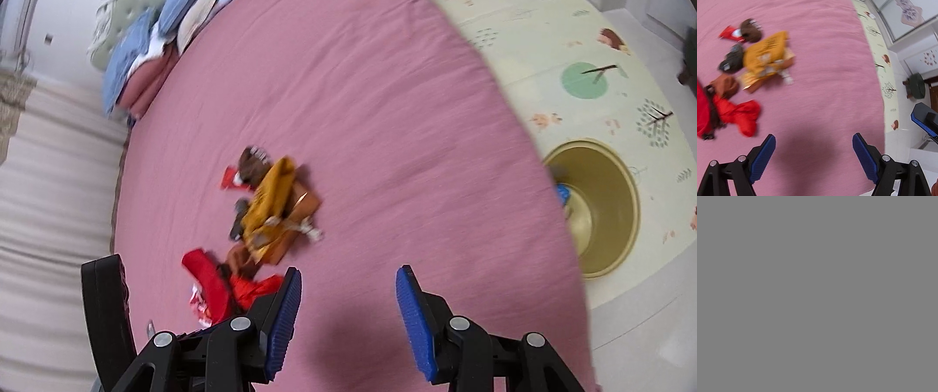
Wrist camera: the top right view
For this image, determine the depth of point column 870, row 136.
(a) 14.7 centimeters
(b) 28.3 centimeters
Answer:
(b) 28.3 centimeters
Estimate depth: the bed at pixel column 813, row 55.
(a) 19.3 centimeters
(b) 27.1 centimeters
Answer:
(b) 27.1 centimeters
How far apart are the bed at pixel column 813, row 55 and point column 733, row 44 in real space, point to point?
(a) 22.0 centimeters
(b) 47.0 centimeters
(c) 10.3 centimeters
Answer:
(a) 22.0 centimeters
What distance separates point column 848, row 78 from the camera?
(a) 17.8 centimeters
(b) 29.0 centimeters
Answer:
(b) 29.0 centimeters
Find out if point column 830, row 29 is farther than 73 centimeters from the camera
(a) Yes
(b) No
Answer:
(b) No
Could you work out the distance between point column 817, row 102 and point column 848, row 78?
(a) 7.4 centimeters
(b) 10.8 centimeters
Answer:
(b) 10.8 centimeters
